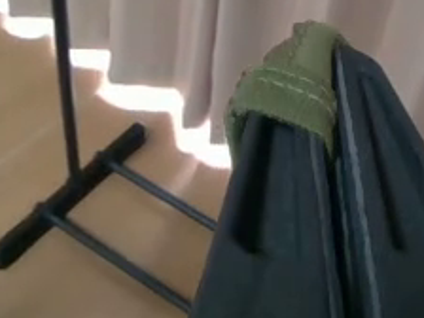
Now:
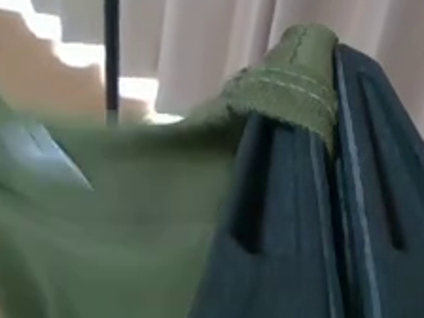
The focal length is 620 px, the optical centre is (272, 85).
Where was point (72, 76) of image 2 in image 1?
[23, 48]
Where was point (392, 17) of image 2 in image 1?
out of view
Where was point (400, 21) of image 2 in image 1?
out of view
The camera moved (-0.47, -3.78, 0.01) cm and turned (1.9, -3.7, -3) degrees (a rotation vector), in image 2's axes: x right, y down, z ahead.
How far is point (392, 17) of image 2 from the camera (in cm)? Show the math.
Same point in image 1: out of view, so can't triangulate
Depth: about 89.3 cm
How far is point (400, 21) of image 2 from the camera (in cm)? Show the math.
Same point in image 1: out of view, so can't triangulate
Depth: about 89.7 cm
